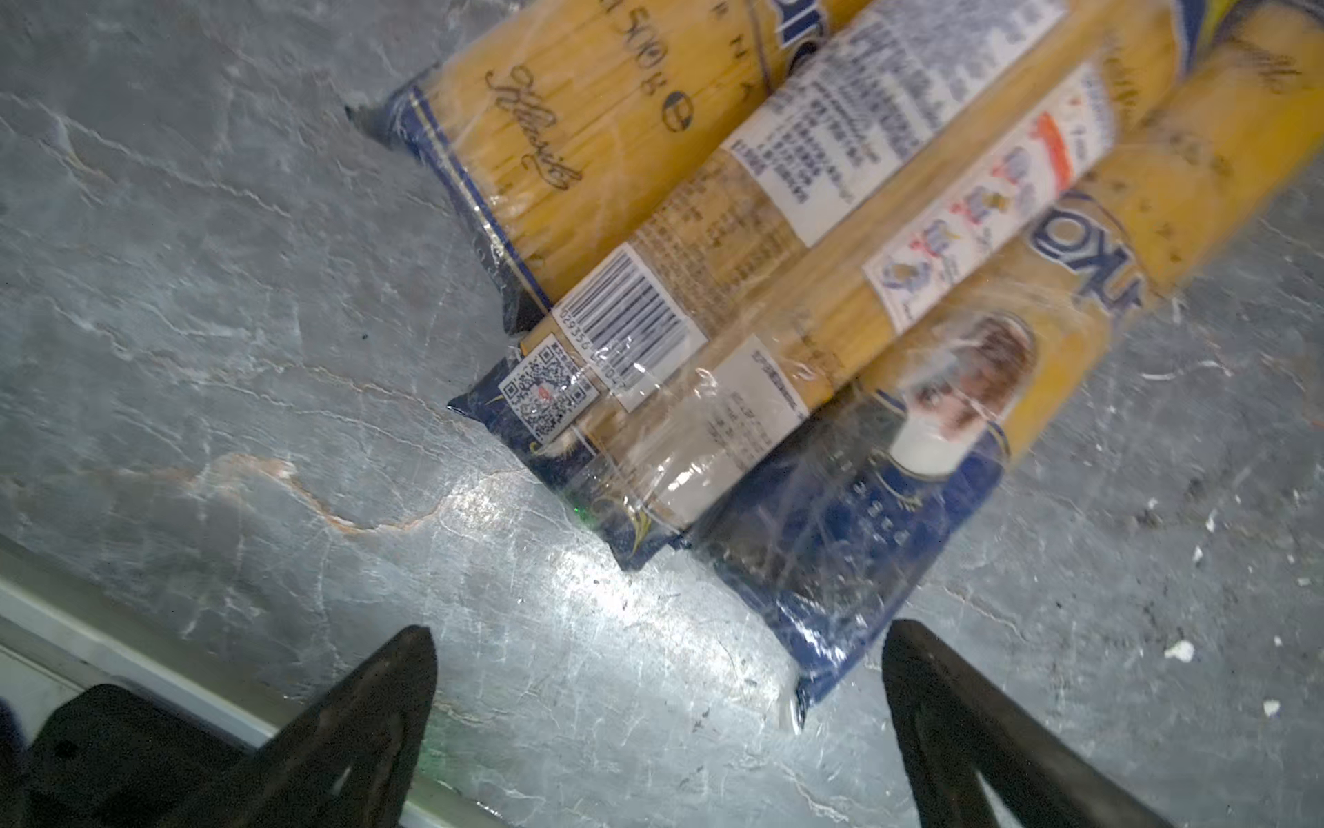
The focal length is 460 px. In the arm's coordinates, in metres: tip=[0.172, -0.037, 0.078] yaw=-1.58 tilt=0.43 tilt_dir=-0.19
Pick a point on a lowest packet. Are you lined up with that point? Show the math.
Lowest packet: at (846, 546)
Spot straight below the gripper: (643, 563)
Error right in the image ≈ 0.059 m
Error up in the image ≈ 0.007 m
Image right, in the arm's axes = (cos(yaw), sin(yaw)) = (cos(-1.58), sin(-1.58)) = (-0.009, -1.000)
Image up, in the arm's axes = (-sin(yaw), cos(yaw)) = (1.000, -0.009)
Move = error right × image right + error up × image up = 0.059 × (-0.009, -1.000) + 0.007 × (1.000, -0.009) = (0.006, -0.059) m
Goal = tip + move = (0.172, -0.037) + (0.006, -0.059) = (0.178, -0.096) m
Distance to move = √(0.006² + (-0.059)²) = 0.059 m
Lined up (within 0.02 m)? 0.059 ≥ 0.02, so no
